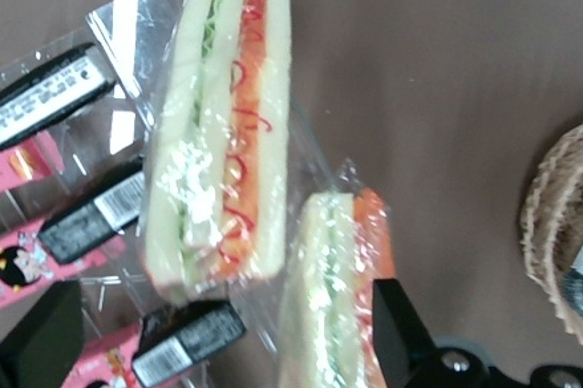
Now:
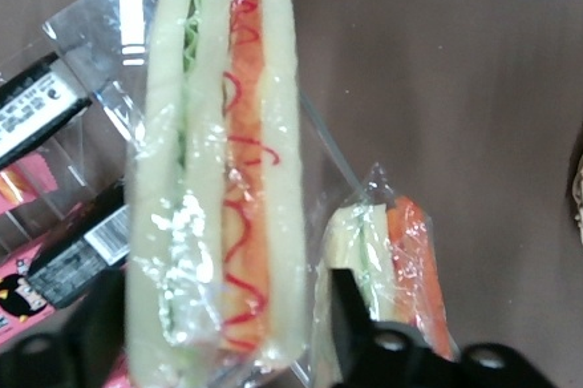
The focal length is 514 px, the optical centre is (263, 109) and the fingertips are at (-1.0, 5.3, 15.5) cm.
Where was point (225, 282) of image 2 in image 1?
[223, 210]
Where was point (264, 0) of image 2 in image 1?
[269, 11]
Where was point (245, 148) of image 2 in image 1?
[245, 117]
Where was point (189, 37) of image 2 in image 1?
[207, 33]
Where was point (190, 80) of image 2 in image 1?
[206, 63]
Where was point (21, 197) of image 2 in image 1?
[31, 174]
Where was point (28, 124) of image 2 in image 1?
[60, 98]
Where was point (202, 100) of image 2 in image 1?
[215, 79]
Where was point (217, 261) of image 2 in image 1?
[218, 193]
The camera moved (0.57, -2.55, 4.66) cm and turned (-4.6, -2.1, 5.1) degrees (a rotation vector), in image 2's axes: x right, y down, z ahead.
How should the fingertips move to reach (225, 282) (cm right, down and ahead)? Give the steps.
Same point in image 1: (223, 210)
Lens distortion: small
Corrected for the turn = (223, 210) rotated by (4.6, 2.1, -5.1) degrees = (249, 170)
Shift in y = 170 - 282 = -112 px
Pixels from centre = 170 - 109 = 61 px
Depth = (focal length · move down - pixels from centre · move ahead) / shift = (514 · (-2.55) - 61 · 4.66) / (-112) = (-1310.7 - 284.26) / (-112) = -1594.96 / (-112) = 14.2 cm
Right of the camera = (x - centre x) · depth / focal length = (225 - 263) · 14.2 / 514 = -1.0 cm
Down from the camera = (y - centre y) · depth / focal length = (282 - 109) · 14.2 / 514 = 4.8 cm
Offset = (right, down, depth) - fingertips = (-1.0, 4.8, 14.2) - (-1.0, 5.3, 15.5) = (0.0, -0.5, -1.3) cm
If I closed now, would that point be between the fingertips? yes
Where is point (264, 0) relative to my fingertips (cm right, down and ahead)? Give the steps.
Same point in image 1: (269, 11)
Lens distortion: small
Corrected for the turn = (269, 11) rotated by (4.6, 2.1, -5.1) degrees = (277, -34)
Shift in y = -34 - 0 = -34 px
Pixels from centre = -34 - 109 = -143 px
Depth = (focal length · move down - pixels from centre · move ahead) / shift = (514 · (-2.55) - (-143) · 4.66) / (-34) = (-1310.7 - (-666.38)) / (-34) = -644.32 / (-34) = 19.0 cm
Right of the camera = (x - centre x) · depth / focal length = (264 - 263) · 19.0 / 514 = 0.0 cm
Down from the camera = (y - centre y) · depth / focal length = (0 - 109) · 19.0 / 514 = -4.0 cm
Offset = (right, down, depth) - fingertips = (0.0, -4.0, 19.0) - (-1.0, 5.3, 15.5) = (1.0, -9.3, 3.5) cm
If I closed now, would that point be between the fingertips? no
